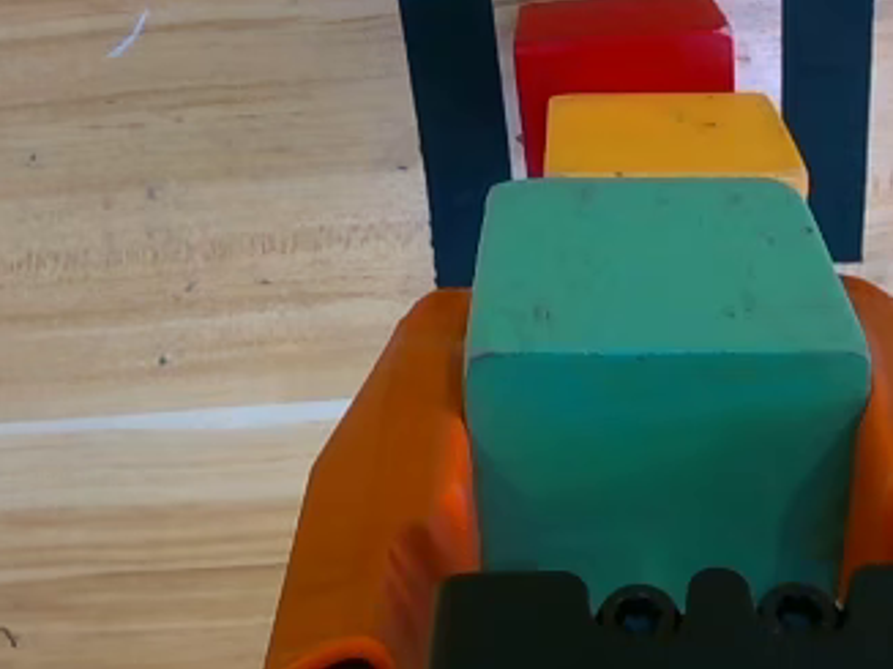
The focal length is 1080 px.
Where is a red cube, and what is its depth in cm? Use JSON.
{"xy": [645, 42], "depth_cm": 19.4}
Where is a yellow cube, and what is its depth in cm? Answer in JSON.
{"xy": [602, 132], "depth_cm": 18.1}
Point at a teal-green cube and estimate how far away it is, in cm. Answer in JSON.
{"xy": [670, 375], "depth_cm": 10.5}
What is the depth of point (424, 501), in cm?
9.9
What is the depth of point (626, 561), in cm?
11.7
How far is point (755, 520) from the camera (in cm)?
11.4
